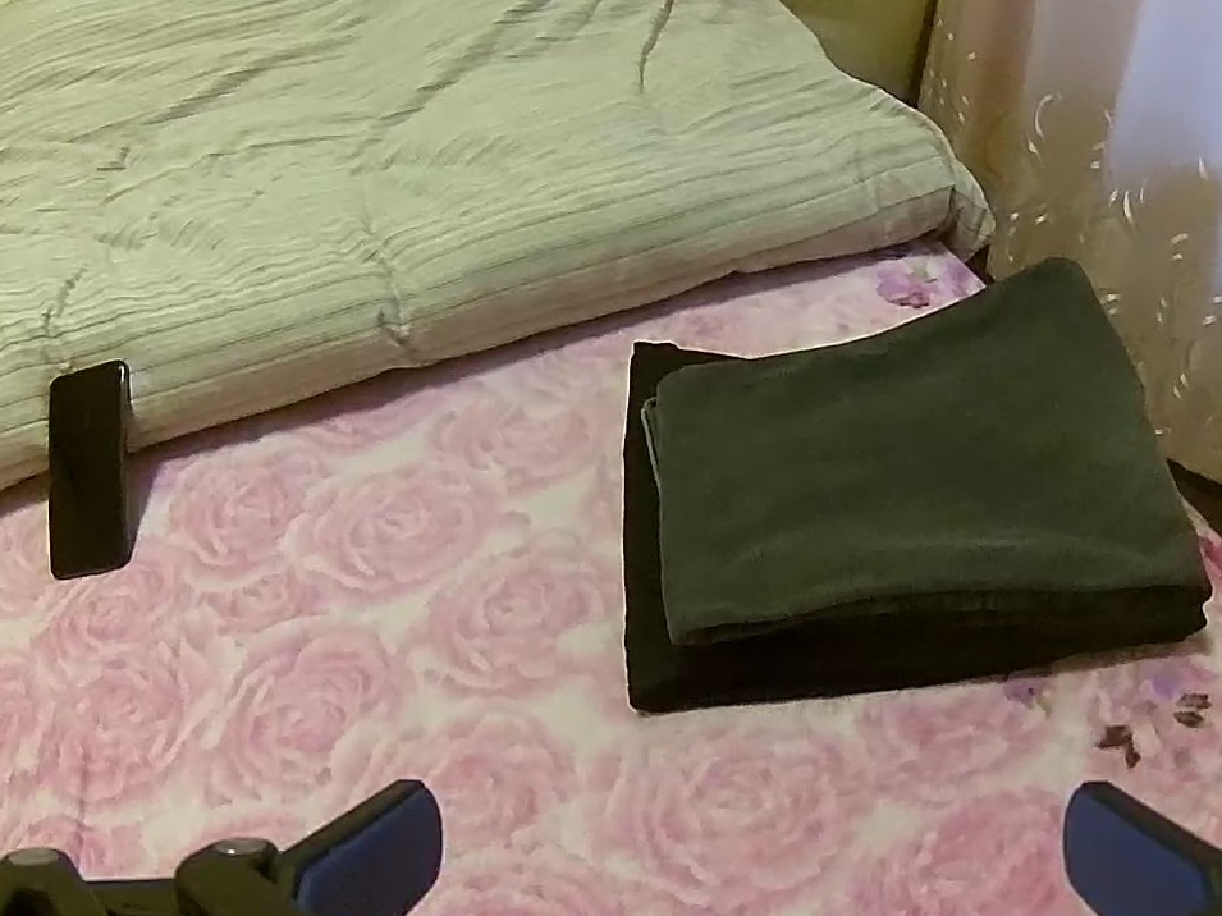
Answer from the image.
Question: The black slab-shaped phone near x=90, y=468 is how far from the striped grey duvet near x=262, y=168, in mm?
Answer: About 413 millimeters.

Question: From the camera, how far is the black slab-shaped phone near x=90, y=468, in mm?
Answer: About 615 millimeters.

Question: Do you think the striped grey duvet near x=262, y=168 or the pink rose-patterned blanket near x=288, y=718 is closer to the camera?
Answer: The pink rose-patterned blanket.

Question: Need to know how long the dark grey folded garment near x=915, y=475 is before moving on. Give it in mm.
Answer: About 353 millimeters.

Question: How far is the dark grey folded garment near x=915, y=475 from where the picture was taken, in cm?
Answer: About 56.8 centimeters.

